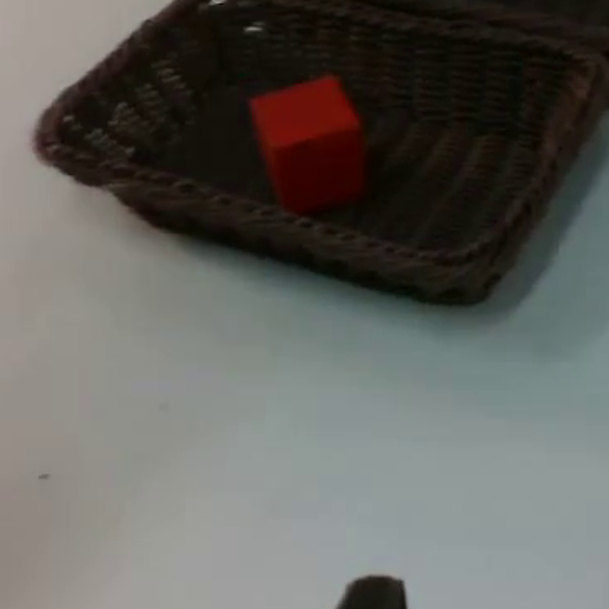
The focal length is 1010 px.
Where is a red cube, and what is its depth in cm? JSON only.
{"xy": [309, 130], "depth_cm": 55.0}
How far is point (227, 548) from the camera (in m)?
0.456
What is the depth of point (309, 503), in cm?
46.9
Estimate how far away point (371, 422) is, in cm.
49.6
